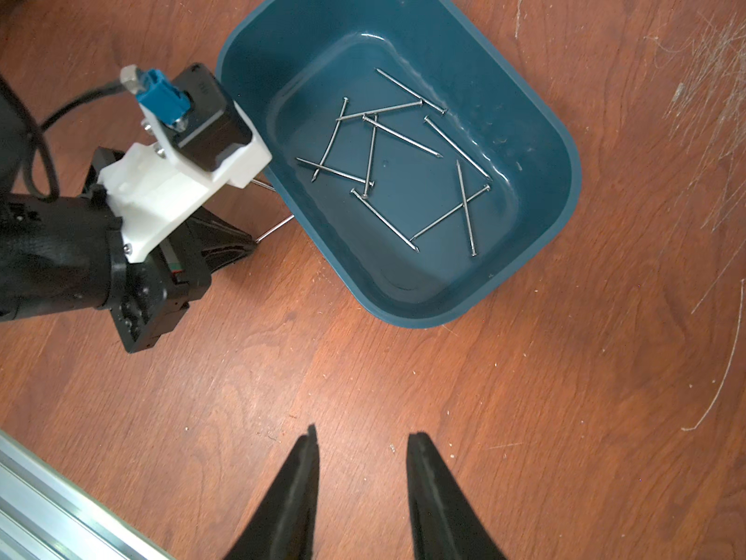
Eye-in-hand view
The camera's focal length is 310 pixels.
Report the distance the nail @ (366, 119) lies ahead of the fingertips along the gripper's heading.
0.233 m

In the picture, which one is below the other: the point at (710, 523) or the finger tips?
The point at (710, 523)

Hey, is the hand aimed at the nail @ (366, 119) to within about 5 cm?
No

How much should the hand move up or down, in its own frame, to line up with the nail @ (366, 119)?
Up by 0.079 m

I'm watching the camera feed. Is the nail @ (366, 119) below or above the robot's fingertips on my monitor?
Above

